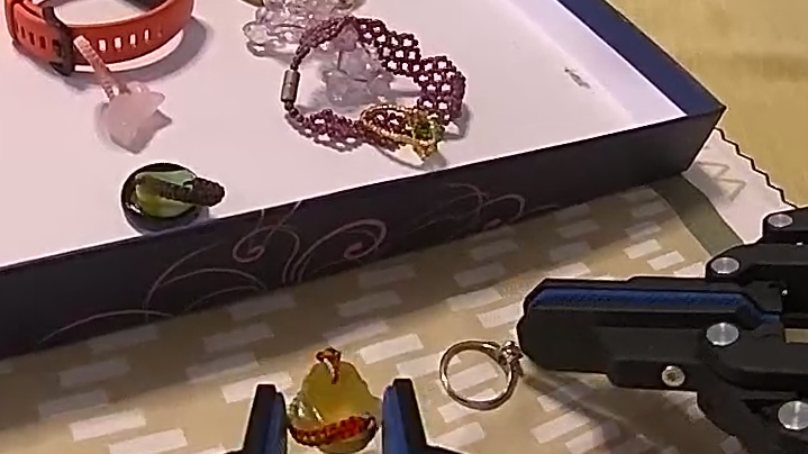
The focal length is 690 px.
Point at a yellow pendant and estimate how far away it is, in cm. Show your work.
Pixel: (332, 403)
Endpoints: (319, 451), (357, 370)
Size in pixels = sqrt((357 - 319)**2 + (451 - 370)**2) = 89 px
Actual size ~ 1.7 cm
Distance from the camera = focal length * actual size / size in pixels = 690 * 1.7 / 89 = 13.2 cm
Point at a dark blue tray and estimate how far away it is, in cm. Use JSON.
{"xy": [54, 308], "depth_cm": 13.8}
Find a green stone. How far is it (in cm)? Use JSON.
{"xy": [159, 202], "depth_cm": 17.3}
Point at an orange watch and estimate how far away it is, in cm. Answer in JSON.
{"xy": [99, 5], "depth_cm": 24.3}
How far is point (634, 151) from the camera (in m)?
0.207
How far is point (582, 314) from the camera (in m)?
0.145
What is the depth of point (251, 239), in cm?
15.1
